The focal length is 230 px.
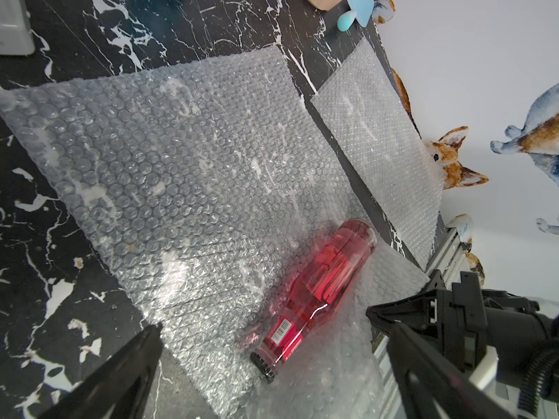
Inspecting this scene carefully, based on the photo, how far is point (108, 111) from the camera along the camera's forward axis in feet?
0.649

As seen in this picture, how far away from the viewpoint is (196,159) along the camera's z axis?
23.9 centimetres

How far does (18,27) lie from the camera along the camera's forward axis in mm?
154

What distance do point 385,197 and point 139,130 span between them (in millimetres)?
412

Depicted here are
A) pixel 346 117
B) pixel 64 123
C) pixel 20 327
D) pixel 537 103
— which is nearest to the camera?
pixel 20 327

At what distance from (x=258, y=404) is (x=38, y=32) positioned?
1.166 feet

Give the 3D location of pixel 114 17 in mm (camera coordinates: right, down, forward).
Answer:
(-155, -169, 214)

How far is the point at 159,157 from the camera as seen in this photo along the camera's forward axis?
0.711ft

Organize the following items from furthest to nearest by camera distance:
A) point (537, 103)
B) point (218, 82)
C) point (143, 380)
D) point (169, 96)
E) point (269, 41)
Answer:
1. point (537, 103)
2. point (269, 41)
3. point (218, 82)
4. point (169, 96)
5. point (143, 380)

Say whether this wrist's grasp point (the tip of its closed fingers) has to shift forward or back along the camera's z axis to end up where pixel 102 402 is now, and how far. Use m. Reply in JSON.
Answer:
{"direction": "back", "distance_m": 0.034}

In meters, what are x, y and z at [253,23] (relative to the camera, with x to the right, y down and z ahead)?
(-0.037, -0.245, 0.325)

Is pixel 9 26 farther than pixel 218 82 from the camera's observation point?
No

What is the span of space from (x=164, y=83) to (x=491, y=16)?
0.698m

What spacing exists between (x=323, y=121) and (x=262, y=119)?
0.124 m

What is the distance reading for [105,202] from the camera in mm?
185

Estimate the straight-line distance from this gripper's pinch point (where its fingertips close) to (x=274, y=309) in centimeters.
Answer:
17.6

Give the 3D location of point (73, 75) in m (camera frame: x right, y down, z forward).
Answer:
(-0.169, -0.103, 0.188)

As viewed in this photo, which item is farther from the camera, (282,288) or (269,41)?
(269,41)

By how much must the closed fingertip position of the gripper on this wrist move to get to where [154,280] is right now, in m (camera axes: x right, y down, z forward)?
(-0.103, 0.007, 0.100)

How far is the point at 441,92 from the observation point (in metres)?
0.606

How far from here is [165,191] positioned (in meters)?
0.217

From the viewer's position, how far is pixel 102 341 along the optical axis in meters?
0.171

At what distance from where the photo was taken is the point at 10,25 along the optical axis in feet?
0.496

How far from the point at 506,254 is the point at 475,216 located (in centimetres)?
11.0

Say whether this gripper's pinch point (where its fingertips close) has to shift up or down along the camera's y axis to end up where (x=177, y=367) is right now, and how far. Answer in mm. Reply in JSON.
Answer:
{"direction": "down", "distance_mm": 75}

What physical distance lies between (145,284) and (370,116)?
0.470 meters
